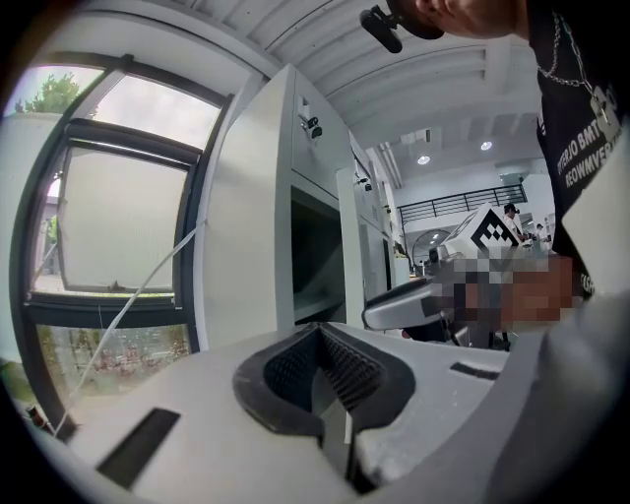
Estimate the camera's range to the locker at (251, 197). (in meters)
Approximately 0.240 m.
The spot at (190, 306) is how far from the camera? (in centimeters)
Approximately 56.8 cm.
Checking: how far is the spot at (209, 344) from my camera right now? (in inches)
Approximately 15.5 in.
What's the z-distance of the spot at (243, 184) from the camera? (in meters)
Approximately 0.270 m.
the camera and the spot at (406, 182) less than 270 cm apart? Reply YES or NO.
NO.
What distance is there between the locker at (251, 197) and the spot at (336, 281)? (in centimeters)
Approximately 34.8 cm.
